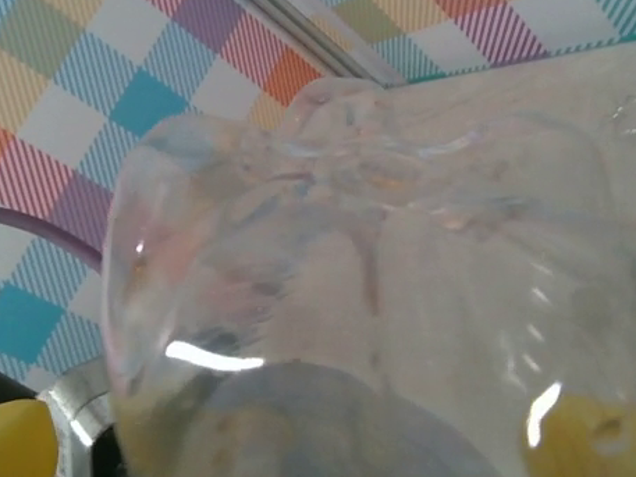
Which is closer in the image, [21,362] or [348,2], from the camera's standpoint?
[21,362]

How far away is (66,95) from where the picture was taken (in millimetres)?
706

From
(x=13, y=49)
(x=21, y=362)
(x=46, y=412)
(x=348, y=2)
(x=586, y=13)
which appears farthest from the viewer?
(x=348, y=2)

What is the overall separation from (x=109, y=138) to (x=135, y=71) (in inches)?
4.05

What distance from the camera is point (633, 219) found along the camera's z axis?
47.3 centimetres

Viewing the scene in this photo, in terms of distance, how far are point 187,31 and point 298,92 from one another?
8.10 inches

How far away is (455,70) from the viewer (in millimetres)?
795

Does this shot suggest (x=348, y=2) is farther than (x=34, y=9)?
Yes

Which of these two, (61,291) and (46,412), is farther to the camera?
(61,291)

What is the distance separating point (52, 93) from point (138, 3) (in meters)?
0.178

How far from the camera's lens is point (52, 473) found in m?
0.091

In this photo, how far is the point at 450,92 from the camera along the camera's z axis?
76.2 centimetres

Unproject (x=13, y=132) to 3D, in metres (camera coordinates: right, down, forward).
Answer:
(-0.396, -0.137, 0.677)

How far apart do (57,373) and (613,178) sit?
2.333 feet

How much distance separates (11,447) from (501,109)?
671mm

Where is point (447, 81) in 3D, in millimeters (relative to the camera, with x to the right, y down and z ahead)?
(182, -223, 779)

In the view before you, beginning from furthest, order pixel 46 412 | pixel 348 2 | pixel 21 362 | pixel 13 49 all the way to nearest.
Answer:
pixel 348 2 → pixel 21 362 → pixel 13 49 → pixel 46 412

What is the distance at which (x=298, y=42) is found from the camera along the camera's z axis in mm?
876

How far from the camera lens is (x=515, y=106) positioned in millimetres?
650

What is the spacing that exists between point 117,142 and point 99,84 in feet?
0.273

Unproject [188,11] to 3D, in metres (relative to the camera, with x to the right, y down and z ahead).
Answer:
(-0.191, -0.335, 0.782)

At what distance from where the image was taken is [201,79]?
0.805 m

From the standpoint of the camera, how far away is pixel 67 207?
0.723 meters
